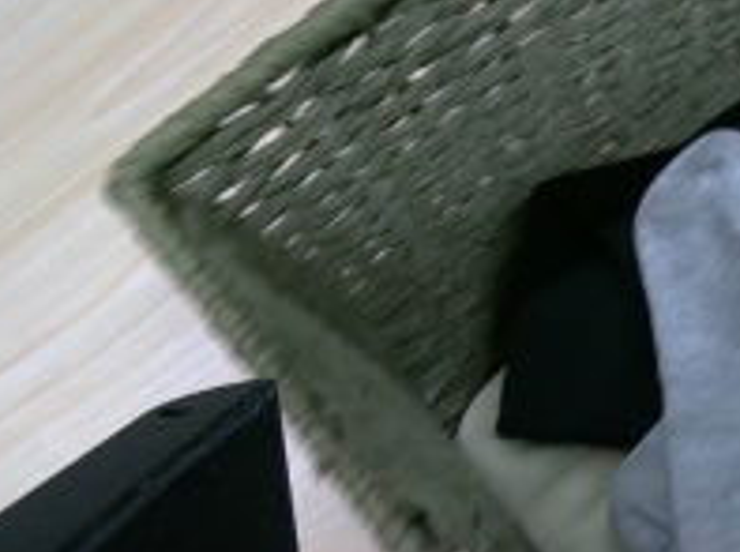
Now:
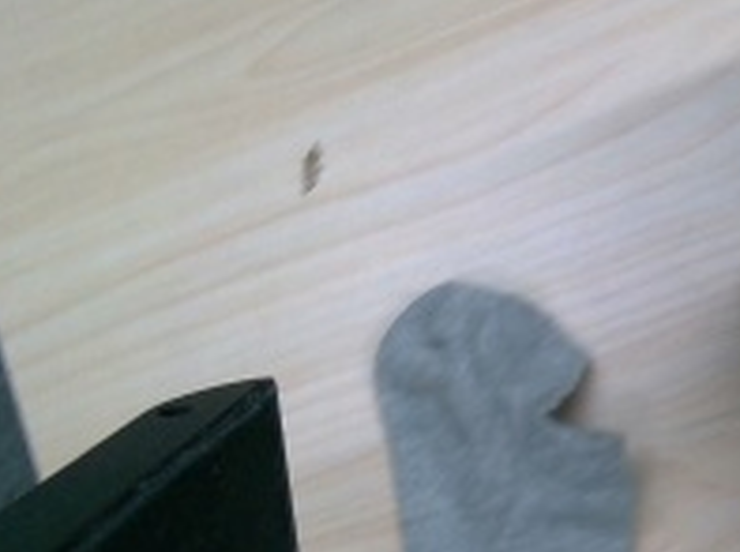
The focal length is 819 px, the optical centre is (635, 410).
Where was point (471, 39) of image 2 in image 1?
[58, 210]
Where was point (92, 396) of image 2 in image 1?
out of view
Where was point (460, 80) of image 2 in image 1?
[56, 251]
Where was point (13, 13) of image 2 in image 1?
out of view
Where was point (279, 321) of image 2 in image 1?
out of view
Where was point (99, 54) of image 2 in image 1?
out of view
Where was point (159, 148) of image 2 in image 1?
out of view
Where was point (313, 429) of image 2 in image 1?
out of view
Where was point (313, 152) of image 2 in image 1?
out of view
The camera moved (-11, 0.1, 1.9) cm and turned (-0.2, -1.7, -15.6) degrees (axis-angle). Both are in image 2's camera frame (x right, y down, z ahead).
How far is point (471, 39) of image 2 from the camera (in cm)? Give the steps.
Same point in image 1: (58, 210)
Lens distortion: small
With the camera's turn undone = (58, 210) rotated by (0.2, 1.7, 15.6) degrees = (166, 69)
Shift in x = 166 − 471 = -305 px
Pixels from centre = 166 − 635 = -469 px
Depth = (focal length × move right − pixels from centre × move ahead) / shift = (819 × (-11) − (-469) × 1.9) / (-305) = (-9009 − (-891.1)) / (-305) = -8117.9 / (-305) = 26.6 cm
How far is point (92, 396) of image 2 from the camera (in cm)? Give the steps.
Same point in image 1: out of view, so can't triangulate
Estimated depth ≈ 25.1 cm
